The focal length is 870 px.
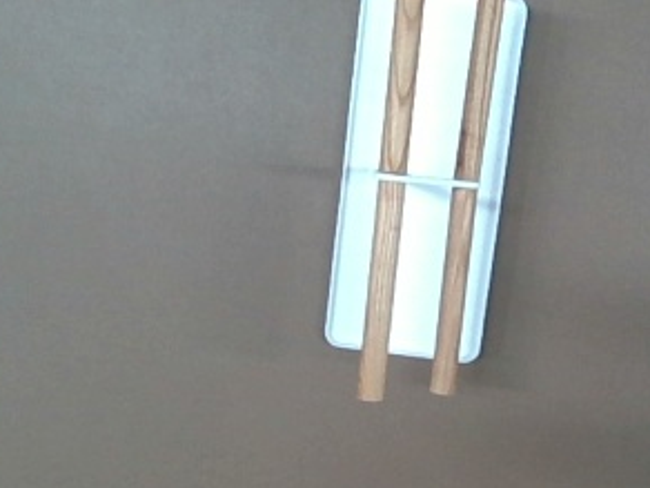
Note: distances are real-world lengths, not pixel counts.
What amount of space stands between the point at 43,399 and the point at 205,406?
0.113 metres

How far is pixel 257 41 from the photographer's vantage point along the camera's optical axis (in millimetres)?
580

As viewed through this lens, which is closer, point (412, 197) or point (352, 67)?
point (412, 197)

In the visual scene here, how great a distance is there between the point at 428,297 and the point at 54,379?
270mm

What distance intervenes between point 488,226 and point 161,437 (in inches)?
10.65

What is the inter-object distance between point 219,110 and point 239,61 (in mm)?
34

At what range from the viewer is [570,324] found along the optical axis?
571 mm

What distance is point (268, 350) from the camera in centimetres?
59.8

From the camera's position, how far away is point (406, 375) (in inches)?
23.17

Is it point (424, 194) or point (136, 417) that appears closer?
point (424, 194)

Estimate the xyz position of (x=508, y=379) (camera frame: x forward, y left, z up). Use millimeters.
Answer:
(580, -126, -93)

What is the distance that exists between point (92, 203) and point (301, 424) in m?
0.204

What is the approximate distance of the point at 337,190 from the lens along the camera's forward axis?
58.2 centimetres

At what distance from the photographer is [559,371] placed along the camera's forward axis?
0.575m

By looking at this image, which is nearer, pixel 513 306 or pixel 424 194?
pixel 424 194

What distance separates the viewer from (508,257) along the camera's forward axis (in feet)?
1.878

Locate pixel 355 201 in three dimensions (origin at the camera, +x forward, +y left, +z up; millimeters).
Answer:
(567, -21, 27)

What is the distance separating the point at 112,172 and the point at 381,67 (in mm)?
191

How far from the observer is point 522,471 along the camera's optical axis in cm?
58.4

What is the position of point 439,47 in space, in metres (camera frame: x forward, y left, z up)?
(0.551, -0.073, 0.122)

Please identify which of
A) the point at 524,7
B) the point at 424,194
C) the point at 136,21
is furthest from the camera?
the point at 136,21

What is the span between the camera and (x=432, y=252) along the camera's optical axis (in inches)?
20.71

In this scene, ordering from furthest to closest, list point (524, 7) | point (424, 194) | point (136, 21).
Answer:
point (136, 21) → point (524, 7) → point (424, 194)
